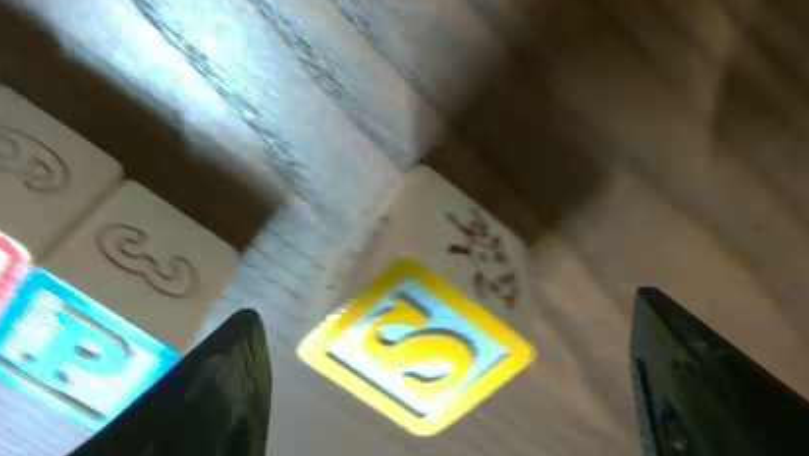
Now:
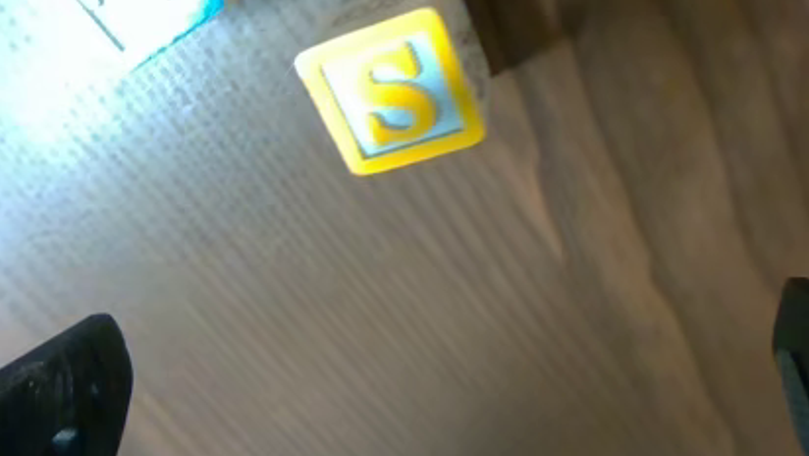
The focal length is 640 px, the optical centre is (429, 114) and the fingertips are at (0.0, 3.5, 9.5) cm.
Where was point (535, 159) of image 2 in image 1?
[575, 367]
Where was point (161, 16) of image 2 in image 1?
[123, 380]
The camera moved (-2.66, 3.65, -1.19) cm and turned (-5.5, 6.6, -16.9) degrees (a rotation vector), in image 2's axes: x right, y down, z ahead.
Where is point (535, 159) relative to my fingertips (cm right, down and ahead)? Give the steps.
Same point in image 1: (575, 367)
Lens distortion: small
Without the rotation = (575, 367) rotated by (5.5, -6.6, 16.9) degrees = (430, 316)
Shift in y = 316 - 159 = 157 px
Pixels from centre = 316 - 114 = 202 px
Depth = (focal length × move down - pixels from centre × move ahead) / shift = (640 × 3.65 - 202 × (-1.19)) / 157 = (2336 - (-240.38)) / 157 = 2576.38 / 157 = 16.4 cm
Right of the camera = (x - centre x) × depth / focal length = (535 - 429) × 16.4 / 640 = 2.7 cm
Down from the camera = (y - centre y) × depth / focal length = (159 - 114) × 16.4 / 640 = 1.2 cm
From the fingertips = (right, down, depth) - fingertips = (2.7, 1.2, 16.4) - (0.0, 3.5, 9.5) = (2.7, -2.3, 6.9) cm
Would closing now pinch that exact spot? no
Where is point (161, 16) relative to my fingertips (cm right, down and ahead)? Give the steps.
Same point in image 1: (123, 380)
Lens distortion: small
Without the rotation = (123, 380) rotated by (5.5, -6.6, 16.9) degrees = (-22, 213)
Shift in y = 213 - 16 = 197 px
Pixels from centre = 213 - 114 = 99 px
Depth = (focal length × move down - pixels from centre × move ahead) / shift = (640 × 3.65 - 99 × (-1.19)) / 197 = (2336 - (-117.81)) / 197 = 2453.81 / 197 = 12.5 cm
Right of the camera = (x - centre x) × depth / focal length = (161 - 429) × 12.5 / 640 = -5.2 cm
Down from the camera = (y - centre y) × depth / focal length = (16 - 114) × 12.5 / 640 = -1.9 cm
From the fingertips = (right, down, depth) - fingertips = (-5.2, -1.9, 12.5) - (0.0, 3.5, 9.5) = (-5.2, -5.4, 3.0) cm
Would closing now pinch that exact spot? no
